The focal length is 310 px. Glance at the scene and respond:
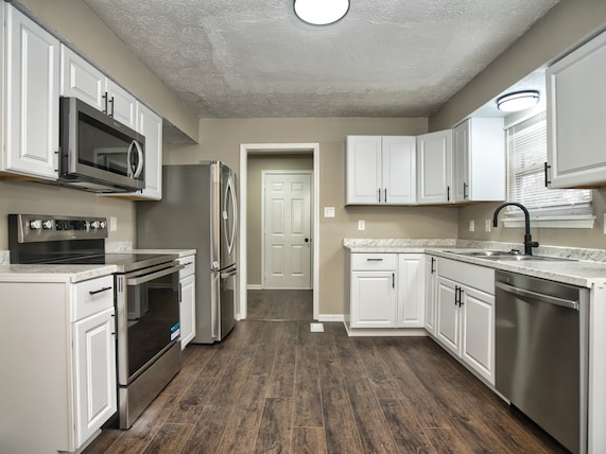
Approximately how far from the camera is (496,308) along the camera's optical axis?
76.0 inches

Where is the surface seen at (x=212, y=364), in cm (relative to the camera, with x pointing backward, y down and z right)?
(-249, 110, -72)

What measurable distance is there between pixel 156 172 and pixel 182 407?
1861mm

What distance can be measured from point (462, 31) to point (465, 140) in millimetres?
997

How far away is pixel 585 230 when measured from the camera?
1.93 metres

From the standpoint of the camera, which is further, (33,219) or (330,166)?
(330,166)

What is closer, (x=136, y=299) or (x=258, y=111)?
(x=136, y=299)

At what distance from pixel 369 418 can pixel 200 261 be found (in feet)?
6.14

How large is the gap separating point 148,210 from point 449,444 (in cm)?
284

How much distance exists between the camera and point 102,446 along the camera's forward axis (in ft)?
5.15

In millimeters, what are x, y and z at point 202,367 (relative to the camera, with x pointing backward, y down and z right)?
(-2433, 1094, -785)

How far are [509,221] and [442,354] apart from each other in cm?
127

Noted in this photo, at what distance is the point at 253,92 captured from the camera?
120 inches

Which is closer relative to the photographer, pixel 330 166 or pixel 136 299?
pixel 136 299

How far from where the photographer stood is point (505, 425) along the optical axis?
1.72 m

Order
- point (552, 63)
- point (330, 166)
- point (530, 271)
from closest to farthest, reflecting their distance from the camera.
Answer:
point (530, 271), point (552, 63), point (330, 166)

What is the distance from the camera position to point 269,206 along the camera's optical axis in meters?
5.64

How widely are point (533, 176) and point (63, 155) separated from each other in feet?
10.4

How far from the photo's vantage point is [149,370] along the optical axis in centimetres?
191

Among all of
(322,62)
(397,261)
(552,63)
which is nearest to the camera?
(552,63)

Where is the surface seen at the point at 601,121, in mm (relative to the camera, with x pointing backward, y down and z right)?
(-1514, -512, 1446)

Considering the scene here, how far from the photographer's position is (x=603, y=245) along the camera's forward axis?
1806 millimetres

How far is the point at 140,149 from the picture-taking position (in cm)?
226
